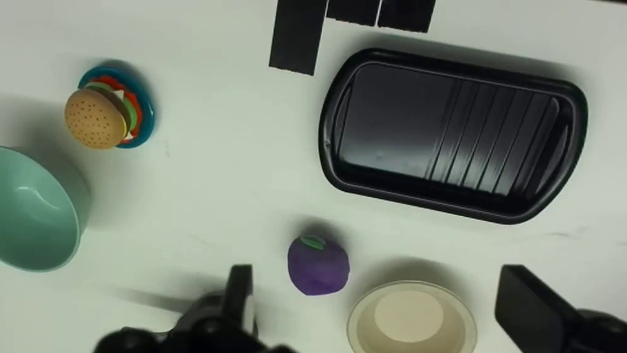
<question>Let me know whether the toy at (319, 265) exceeds 0.05 m in width. Return a boolean.</question>
<answer>True</answer>
<question>Depth-wise, which is further back, the toy at (319, 265) or the plate at (411, 328)?</question>
<answer>The plate</answer>
